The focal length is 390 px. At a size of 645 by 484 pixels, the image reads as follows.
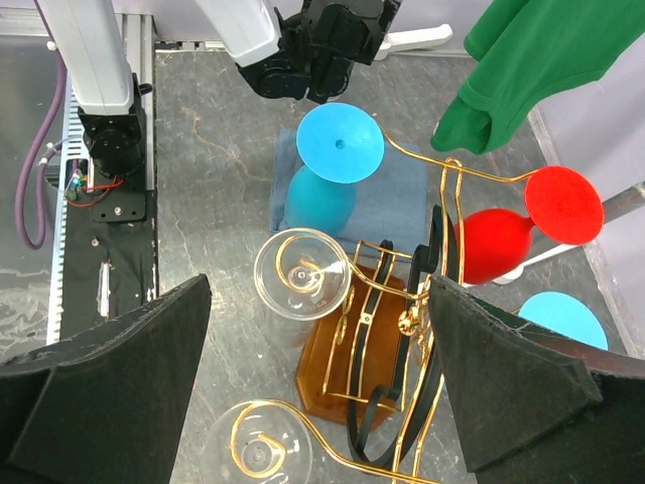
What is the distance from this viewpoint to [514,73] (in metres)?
0.483

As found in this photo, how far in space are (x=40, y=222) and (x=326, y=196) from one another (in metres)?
0.409

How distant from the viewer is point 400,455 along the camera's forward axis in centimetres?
27.9

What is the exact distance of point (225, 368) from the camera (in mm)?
503

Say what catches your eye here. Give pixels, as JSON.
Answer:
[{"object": "blue glass", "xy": [340, 149]}, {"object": "red glass", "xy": [562, 206]}, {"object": "wine glass rack", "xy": [324, 375]}]

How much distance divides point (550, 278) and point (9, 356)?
2.543ft

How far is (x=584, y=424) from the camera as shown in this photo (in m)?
0.062

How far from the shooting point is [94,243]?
1.724ft

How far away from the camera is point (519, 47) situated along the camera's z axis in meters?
0.451

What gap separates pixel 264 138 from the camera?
0.648m

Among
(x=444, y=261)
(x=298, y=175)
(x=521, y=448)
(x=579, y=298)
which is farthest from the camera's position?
(x=579, y=298)

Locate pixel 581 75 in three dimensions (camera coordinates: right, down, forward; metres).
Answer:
(0.325, -0.211, 0.489)

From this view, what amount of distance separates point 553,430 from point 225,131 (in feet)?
2.102

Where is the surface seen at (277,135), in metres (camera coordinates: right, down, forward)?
(-0.074, -0.179, 0.654)

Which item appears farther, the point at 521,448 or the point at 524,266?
the point at 524,266

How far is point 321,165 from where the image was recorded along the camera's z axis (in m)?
0.324

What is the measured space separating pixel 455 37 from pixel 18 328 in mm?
943

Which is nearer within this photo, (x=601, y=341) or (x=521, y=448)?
(x=521, y=448)
